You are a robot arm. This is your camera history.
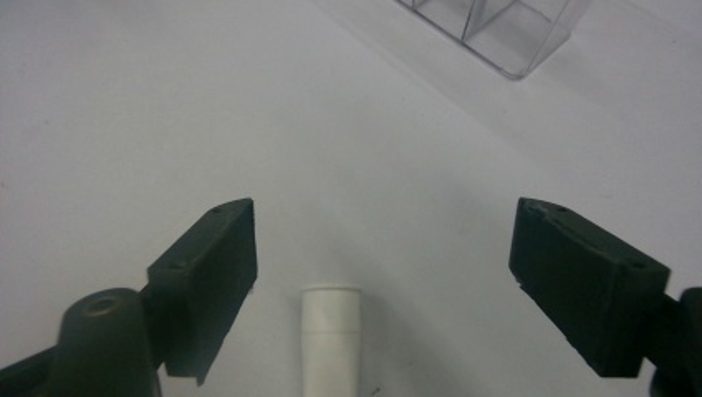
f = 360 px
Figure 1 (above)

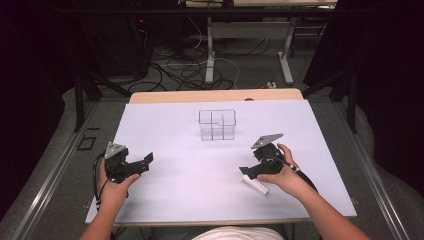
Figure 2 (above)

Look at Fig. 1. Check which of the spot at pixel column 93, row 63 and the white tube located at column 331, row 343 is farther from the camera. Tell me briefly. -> That would be the spot at pixel column 93, row 63.
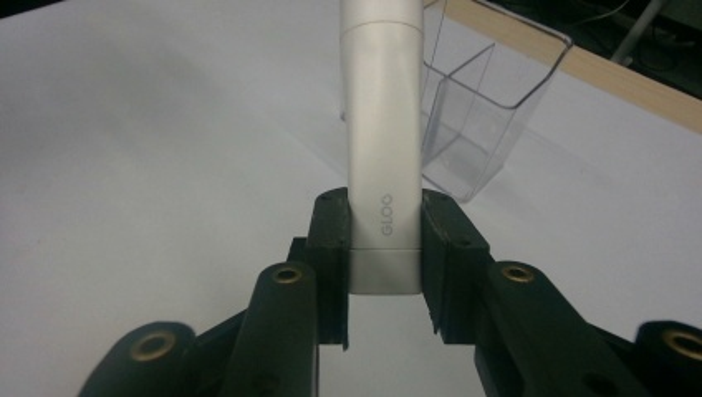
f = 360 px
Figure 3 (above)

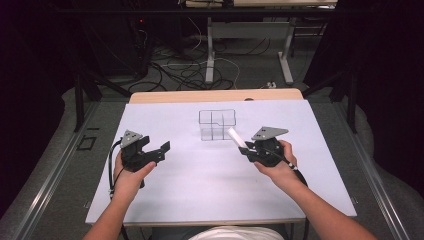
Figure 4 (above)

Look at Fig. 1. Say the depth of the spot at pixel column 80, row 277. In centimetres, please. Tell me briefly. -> About 17.2 centimeters from the camera.
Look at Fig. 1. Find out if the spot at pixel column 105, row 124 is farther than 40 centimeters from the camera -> Nope
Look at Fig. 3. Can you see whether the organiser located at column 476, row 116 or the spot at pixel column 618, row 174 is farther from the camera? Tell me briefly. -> The spot at pixel column 618, row 174 sits farther back.
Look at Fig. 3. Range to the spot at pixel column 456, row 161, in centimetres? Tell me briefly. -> Somewhere near 22.8 centimeters.
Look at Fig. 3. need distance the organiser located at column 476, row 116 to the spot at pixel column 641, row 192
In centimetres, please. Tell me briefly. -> Estimated: 16.7 centimeters.
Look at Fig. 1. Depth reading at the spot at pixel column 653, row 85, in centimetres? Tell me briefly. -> I'd estimate 20.6 centimeters.
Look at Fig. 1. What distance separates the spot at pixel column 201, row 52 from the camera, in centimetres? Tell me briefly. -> It's 22.9 centimeters away.
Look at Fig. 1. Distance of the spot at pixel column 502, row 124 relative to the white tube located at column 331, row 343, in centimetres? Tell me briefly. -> ~14.6 centimeters
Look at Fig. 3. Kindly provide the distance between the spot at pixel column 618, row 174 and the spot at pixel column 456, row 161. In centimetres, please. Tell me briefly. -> That's roughly 14.6 centimeters.
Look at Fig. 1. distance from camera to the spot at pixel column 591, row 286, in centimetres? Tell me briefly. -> Somewhere near 7.0 centimeters.
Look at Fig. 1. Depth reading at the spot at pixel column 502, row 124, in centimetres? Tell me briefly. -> That's 19.9 centimeters.
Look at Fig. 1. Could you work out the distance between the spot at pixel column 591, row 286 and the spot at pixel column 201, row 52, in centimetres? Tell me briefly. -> Roughly 24.1 centimeters.
